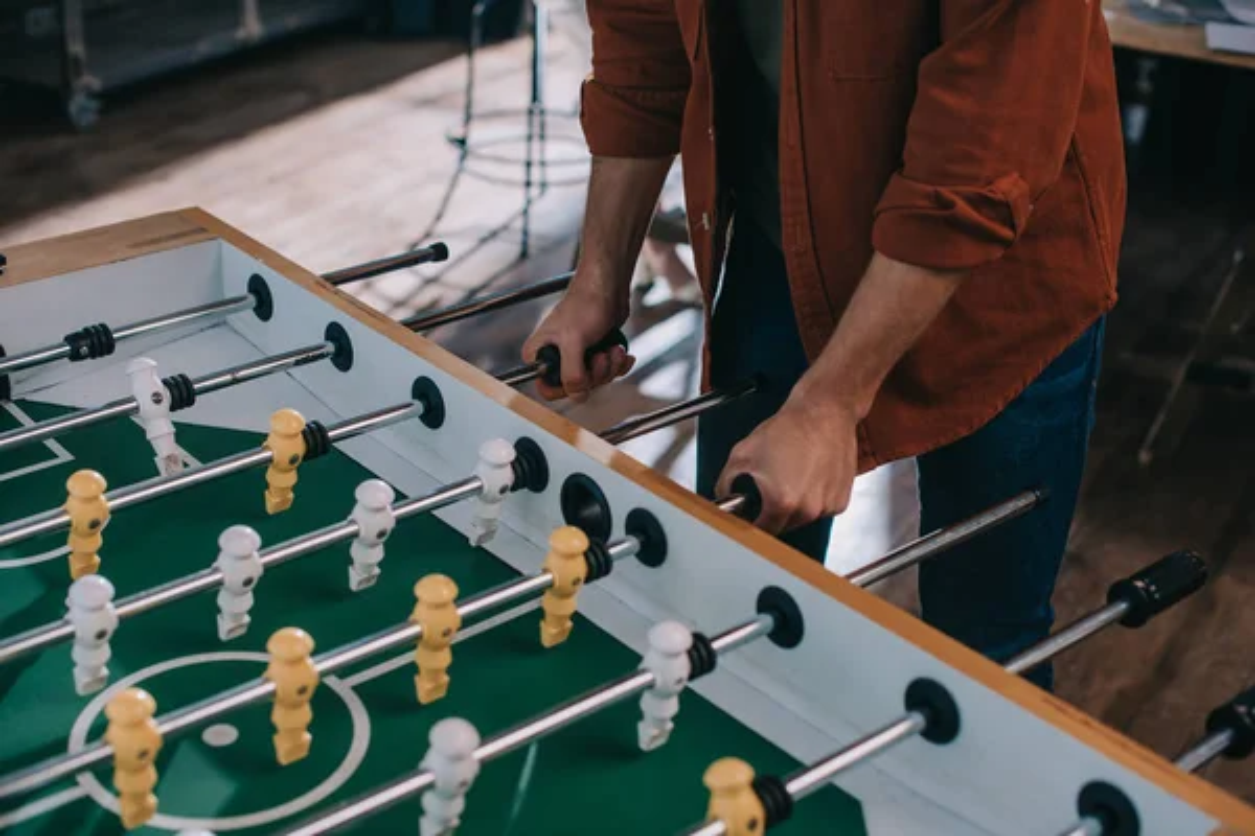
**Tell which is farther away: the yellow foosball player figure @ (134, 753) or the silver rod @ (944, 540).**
silver rod

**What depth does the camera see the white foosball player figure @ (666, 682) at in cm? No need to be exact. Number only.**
184

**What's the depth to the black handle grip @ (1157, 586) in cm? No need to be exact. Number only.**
199

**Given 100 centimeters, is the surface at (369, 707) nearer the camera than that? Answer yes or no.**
no

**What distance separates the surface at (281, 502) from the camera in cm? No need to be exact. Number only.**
218

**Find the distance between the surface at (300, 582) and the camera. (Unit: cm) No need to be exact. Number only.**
209

